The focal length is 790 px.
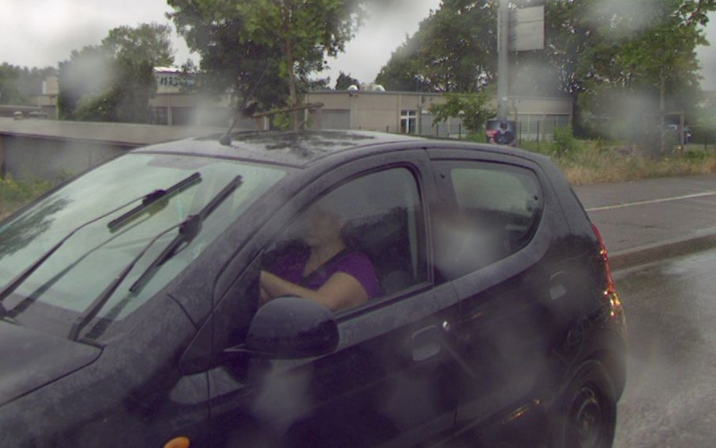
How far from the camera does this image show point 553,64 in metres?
79.5

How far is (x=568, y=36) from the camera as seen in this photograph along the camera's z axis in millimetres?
79392

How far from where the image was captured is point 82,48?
67980 mm

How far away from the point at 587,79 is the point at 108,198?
2949 inches

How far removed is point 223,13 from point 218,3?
14.7 inches

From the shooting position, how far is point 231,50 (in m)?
39.5

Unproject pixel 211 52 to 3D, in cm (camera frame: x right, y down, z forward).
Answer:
(-793, -883, 4117)

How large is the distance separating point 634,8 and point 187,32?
2578 cm

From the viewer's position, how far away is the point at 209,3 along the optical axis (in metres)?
11.9

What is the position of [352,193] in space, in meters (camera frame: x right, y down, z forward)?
(-0.04, -0.15, 4.03)

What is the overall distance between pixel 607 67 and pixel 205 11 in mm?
65572

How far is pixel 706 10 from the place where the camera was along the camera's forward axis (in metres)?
21.8

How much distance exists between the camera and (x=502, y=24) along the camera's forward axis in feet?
49.4

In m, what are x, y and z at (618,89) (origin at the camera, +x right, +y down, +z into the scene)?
(23.08, -11.75, 73.34)

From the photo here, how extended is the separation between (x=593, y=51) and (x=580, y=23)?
8.19m

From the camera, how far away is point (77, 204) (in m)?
3.00

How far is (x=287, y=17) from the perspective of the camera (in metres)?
12.5
